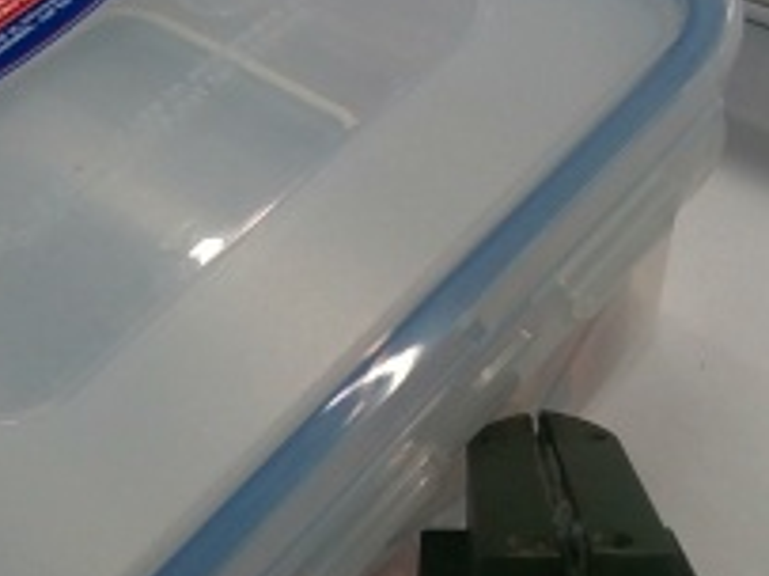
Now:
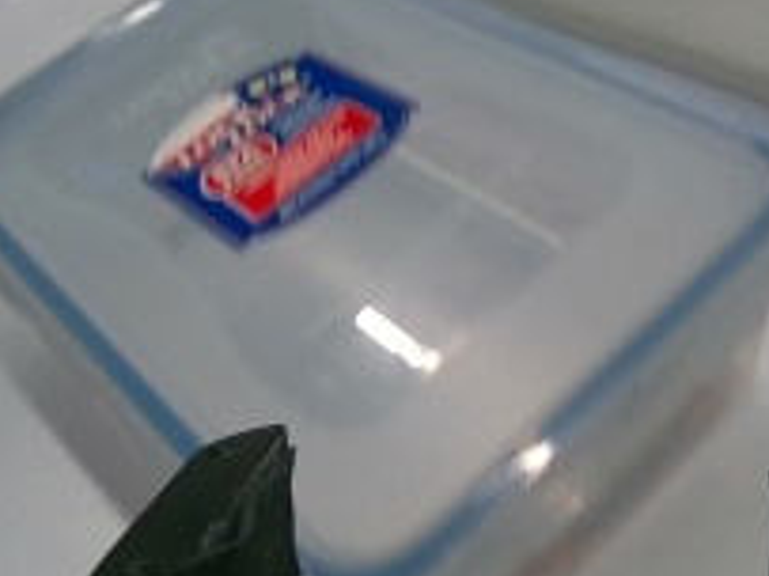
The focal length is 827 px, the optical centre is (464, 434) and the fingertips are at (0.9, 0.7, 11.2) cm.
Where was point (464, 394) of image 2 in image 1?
[217, 337]
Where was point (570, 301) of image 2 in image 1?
[381, 194]
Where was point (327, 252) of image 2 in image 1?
[11, 134]
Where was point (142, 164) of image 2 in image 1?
out of view
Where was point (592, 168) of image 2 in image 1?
[414, 6]
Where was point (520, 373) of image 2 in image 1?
[305, 305]
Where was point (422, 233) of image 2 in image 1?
[155, 107]
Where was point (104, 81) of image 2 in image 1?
out of view
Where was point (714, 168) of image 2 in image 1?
[592, 0]
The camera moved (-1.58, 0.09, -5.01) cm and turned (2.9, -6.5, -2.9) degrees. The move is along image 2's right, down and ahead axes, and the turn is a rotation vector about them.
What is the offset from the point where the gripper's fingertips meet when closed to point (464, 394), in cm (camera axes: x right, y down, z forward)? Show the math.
Same point in image 1: (217, 337)
Lens distortion: small
Without the rotation = (217, 337) rotated by (-2.9, 6.5, 2.9) degrees = (321, 372)
Shift in x = 321 - 464 = -143 px
Pixels from centre = 321 - 464 = -143 px
Depth = (focal length * move right - pixels from centre * move ahead) / shift = (827 * (-1.58) - (-143) * (-5.01)) / (-143) = (-1306.66 - 716.43) / (-143) = -2023.09 / (-143) = 14.1 cm
Right of the camera = (x - centre x) * depth / focal length = (464 - 464) * 14.1 / 827 = 0.0 cm
Down from the camera = (y - centre y) * depth / focal length = (394 - 434) * 14.1 / 827 = -0.7 cm
From the fingertips = (right, down, depth) - fingertips = (0.0, -0.7, 14.1) - (0.9, 0.7, 11.2) = (-0.9, -1.4, 2.9) cm
Between the fingers? no
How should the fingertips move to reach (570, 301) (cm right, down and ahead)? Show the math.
Same point in image 1: (381, 194)
Lens distortion: small
Without the rotation = (381, 194) rotated by (-2.9, 6.5, 2.9) degrees = (487, 238)
Shift in x = 487 - 570 = -83 px
Pixels from centre = 487 - 464 = 23 px
Depth = (focal length * move right - pixels from centre * move ahead) / shift = (827 * (-1.58) - 23 * (-5.01)) / (-83) = (-1306.66 - (-115.23)) / (-83) = -1191.43 / (-83) = 14.4 cm
Right of the camera = (x - centre x) * depth / focal length = (570 - 464) * 14.4 / 827 = 1.8 cm
Down from the camera = (y - centre y) * depth / focal length = (301 - 434) * 14.4 / 827 = -2.3 cm
From the fingertips = (right, down, depth) - fingertips = (1.8, -2.3, 14.4) - (0.9, 0.7, 11.2) = (0.9, -3.0, 3.2) cm
Between the fingers? no
